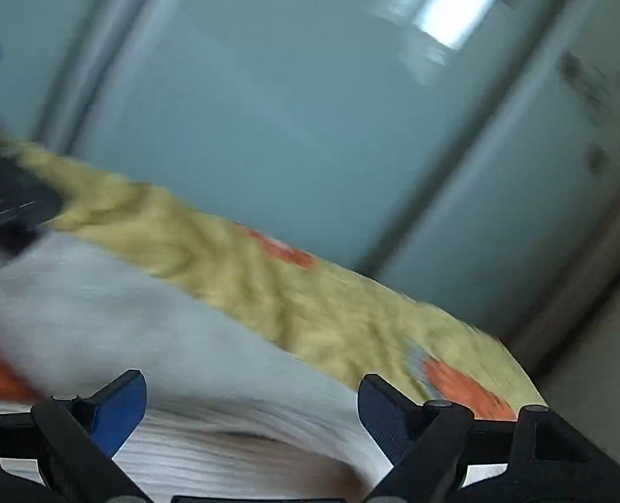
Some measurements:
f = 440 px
(1) What distance is the spot at pixel <203, 433> from the camera at? (Unit: mm) Number only.
Solution: 193
(2) Are the camera and the spot at pixel <175, 211> separated by more than 900 mm? (Y/N)
Solution: N.
(3) The spot at pixel <595, 90> is it farther from camera than the spot at pixel <205, 30>? (Y/N)
Solution: Y.
(4) From this vantage point, how far off is the spot at pixel <446, 188>? (Unit: mm) Number only.
Solution: 946
(5) What's the camera depth reading for the spot at pixel <510, 211>? (Unit: mm) Number only.
Solution: 1097
(6) How far does the camera sit from the spot at pixel <46, 287>? (Unit: mm) Number only.
Solution: 208
(7) Please compute the straight-line distance between the spot at pixel <595, 90> and the spot at pixel <175, 211>. (Unit: mm) Number only.
Solution: 1129
